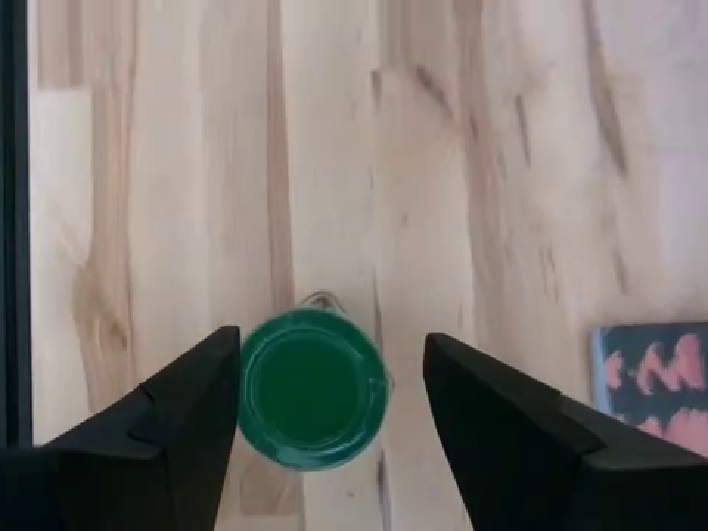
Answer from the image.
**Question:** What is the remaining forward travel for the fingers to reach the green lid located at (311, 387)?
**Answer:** Something like 0.017 m.

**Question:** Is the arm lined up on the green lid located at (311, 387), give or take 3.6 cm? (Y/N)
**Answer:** Y

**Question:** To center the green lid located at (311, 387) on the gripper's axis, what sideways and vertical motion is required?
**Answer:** You'd move 0.005 m to the left and 0.021 m down.

